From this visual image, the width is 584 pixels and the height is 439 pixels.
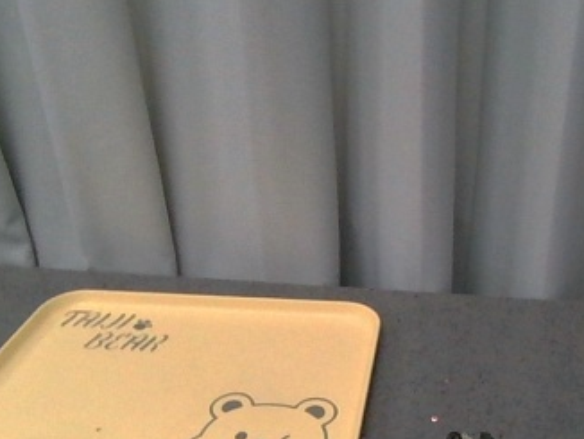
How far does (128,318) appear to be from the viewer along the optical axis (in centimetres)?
67.6

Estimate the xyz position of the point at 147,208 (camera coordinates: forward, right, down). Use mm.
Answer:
(711, -136, -9)

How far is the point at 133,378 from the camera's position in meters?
0.59

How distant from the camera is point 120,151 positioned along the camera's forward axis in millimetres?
680

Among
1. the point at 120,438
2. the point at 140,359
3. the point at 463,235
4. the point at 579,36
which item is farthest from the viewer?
the point at 463,235

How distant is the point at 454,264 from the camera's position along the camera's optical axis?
0.70m

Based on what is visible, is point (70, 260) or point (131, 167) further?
point (70, 260)

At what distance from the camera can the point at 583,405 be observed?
1.667 feet

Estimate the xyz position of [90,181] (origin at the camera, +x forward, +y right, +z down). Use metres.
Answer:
(0.698, -0.184, -0.033)

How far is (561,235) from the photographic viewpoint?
63.5 centimetres

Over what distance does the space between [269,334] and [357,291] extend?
0.11 meters

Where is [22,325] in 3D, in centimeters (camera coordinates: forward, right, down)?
(65.8, -23.5, 9.5)

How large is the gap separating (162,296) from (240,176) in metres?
0.14

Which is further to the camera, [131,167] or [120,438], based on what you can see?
[131,167]

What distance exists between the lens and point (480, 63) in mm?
620

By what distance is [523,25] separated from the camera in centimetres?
58.5

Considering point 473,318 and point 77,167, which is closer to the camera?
point 473,318

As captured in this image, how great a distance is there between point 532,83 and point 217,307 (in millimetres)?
347

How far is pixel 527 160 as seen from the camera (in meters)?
0.62

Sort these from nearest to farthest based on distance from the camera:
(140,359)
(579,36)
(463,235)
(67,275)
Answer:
1. (579,36)
2. (140,359)
3. (463,235)
4. (67,275)

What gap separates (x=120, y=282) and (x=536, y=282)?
0.41 meters

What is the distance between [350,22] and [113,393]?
358mm

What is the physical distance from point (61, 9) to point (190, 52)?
0.10 meters
